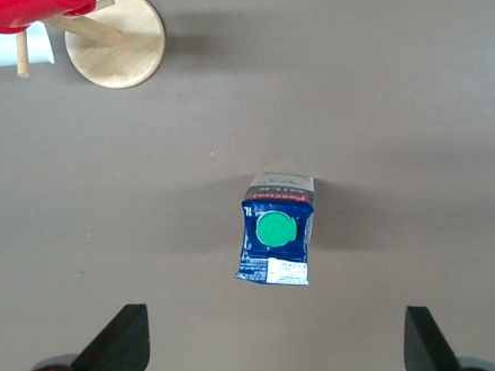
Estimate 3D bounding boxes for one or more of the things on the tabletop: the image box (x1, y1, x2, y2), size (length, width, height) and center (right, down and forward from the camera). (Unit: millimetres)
- blue snack packet: [236, 173, 314, 286], [80, 67, 202], [38, 33, 497] mm

